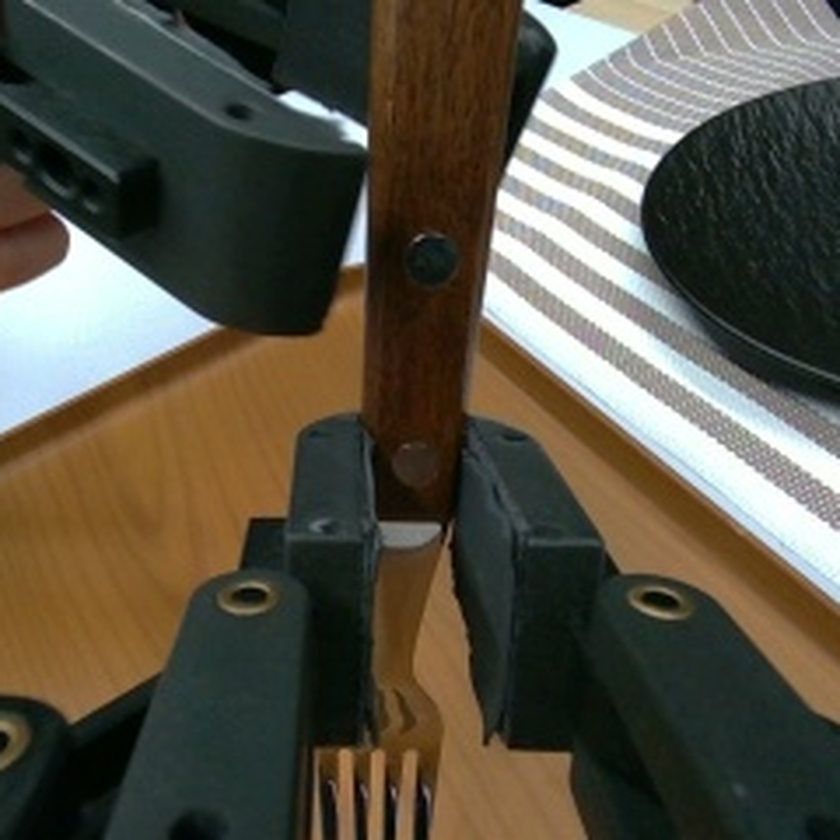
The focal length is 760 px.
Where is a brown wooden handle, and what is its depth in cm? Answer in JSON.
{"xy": [442, 40], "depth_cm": 7.2}
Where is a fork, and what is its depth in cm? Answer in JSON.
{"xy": [390, 764], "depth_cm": 9.0}
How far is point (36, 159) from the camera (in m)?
0.08
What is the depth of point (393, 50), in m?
0.07
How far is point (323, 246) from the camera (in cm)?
7.9
